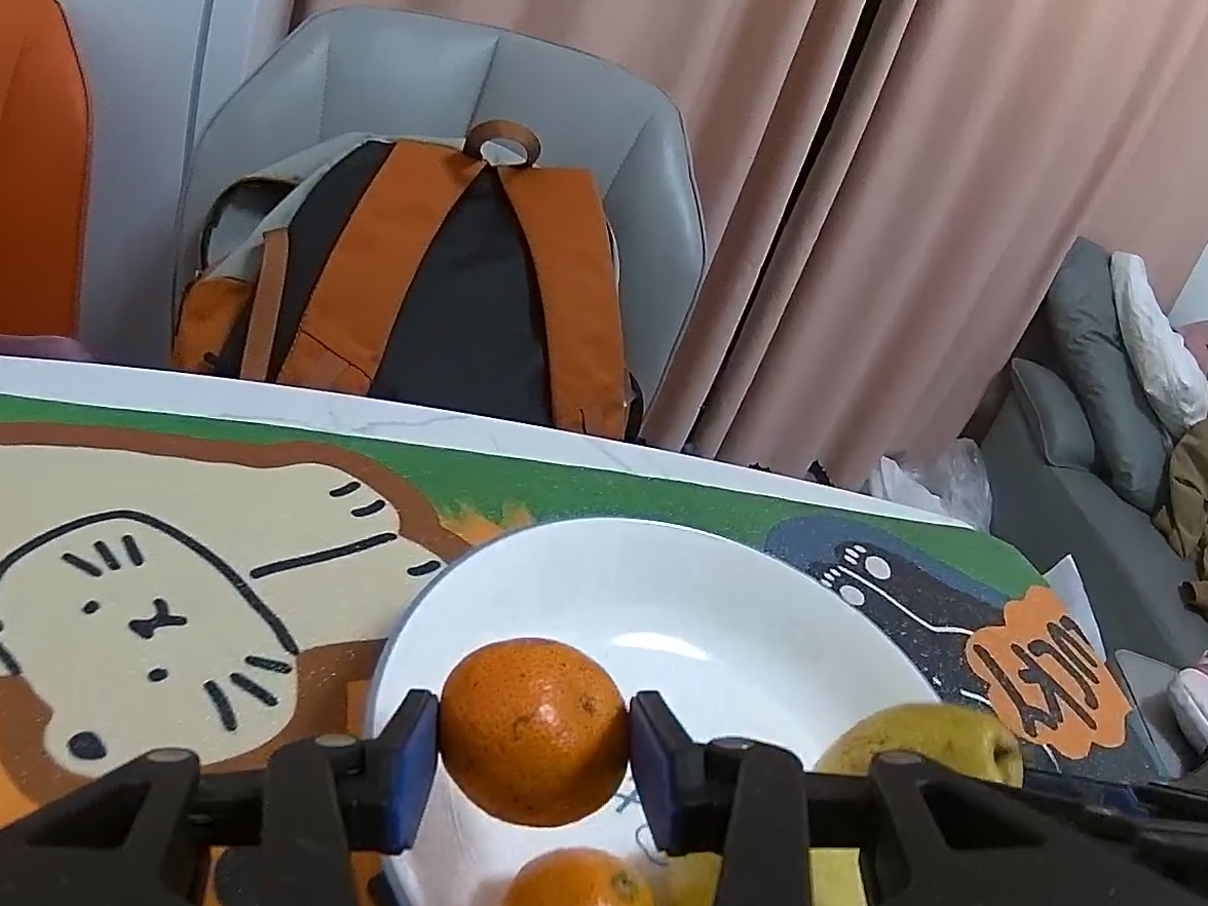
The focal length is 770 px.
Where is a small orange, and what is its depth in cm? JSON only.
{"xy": [531, 720], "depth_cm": 13.0}
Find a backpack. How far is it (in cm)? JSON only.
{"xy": [411, 270], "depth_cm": 55.2}
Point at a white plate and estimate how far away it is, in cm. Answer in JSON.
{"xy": [696, 618], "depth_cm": 27.8}
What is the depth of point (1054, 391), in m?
1.63
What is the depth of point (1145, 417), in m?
1.50
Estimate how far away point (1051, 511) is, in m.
1.55
